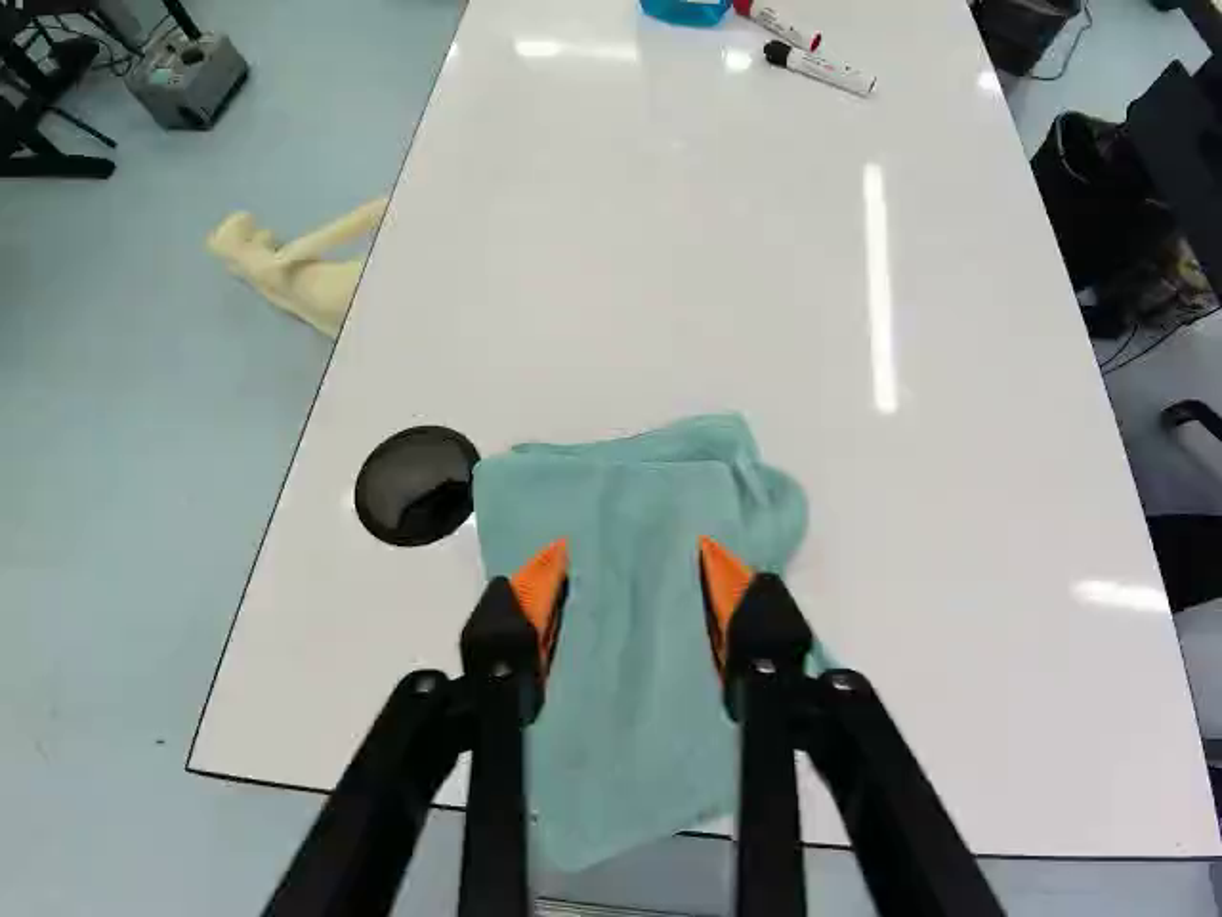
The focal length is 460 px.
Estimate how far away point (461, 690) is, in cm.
12.4
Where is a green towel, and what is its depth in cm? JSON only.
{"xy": [638, 667], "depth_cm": 24.4}
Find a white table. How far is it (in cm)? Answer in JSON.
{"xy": [953, 667], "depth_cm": 27.3}
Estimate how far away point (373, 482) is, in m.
0.320
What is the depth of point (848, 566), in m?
0.296
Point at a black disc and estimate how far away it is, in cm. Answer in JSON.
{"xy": [413, 486], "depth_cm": 31.9}
